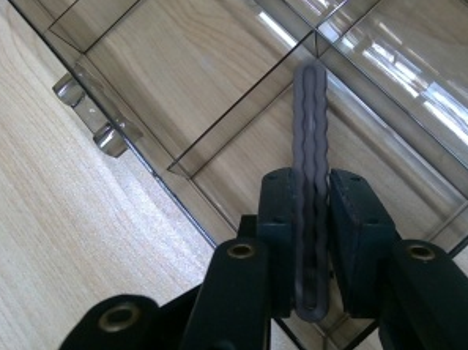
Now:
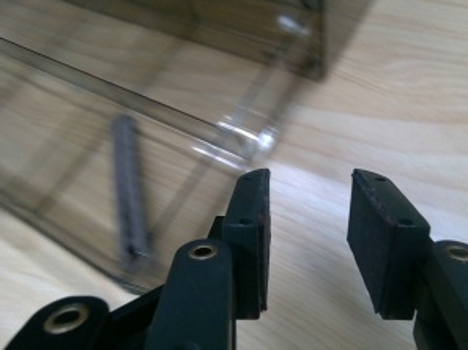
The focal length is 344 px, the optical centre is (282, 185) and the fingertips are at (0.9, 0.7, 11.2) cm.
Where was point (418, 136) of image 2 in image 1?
out of view
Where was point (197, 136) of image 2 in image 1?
[398, 132]
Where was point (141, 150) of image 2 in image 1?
[328, 131]
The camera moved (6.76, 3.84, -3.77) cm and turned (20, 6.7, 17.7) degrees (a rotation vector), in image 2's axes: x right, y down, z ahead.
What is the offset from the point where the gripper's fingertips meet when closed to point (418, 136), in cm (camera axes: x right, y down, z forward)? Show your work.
In image 1: out of view, so can't triangulate
Depth ≈ 14.8 cm
Right of the camera = (x − centre x) × depth / focal length = (418 − 282) × 14.8 / 344 = 5.9 cm
Down from the camera = (y − centre y) × depth / focal length = (136 − 185) × 14.8 / 344 = -2.1 cm
From the fingertips = (right, down, depth) − fingertips = (5.9, -2.1, 14.8) − (0.9, 0.7, 11.2) = (5.0, -2.8, 3.6) cm
Would closing now pinch that exact spot? no
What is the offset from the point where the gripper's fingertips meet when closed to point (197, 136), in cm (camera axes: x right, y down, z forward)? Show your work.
In image 1: (398, 132)
Lens distortion: small
Without the rotation = (398, 132) rotated by (-20, -6.7, -17.7) degrees = (352, 226)
Disparity in x = 352 − 197 = 155 px
Pixels from centre = 352 − 282 = 70 px
Depth = (focal length × move right − pixels from centre × move ahead) / disparity = (344 × 6.76 − 70 × (-3.77)) / 155 = (2325.44 − (-263.9)) / 155 = 2589.34 / 155 = 16.7 cm
Right of the camera = (x − centre x) × depth / focal length = (197 − 282) × 16.7 / 344 = -4.1 cm
Down from the camera = (y − centre y) × depth / focal length = (136 − 185) × 16.7 / 344 = -2.4 cm
From the fingertips = (right, down, depth) − fingertips = (-4.1, -2.4, 16.7) − (0.9, 0.7, 11.2) = (-5.0, -3.1, 5.5) cm
Would closing now pinch that exact spot? no
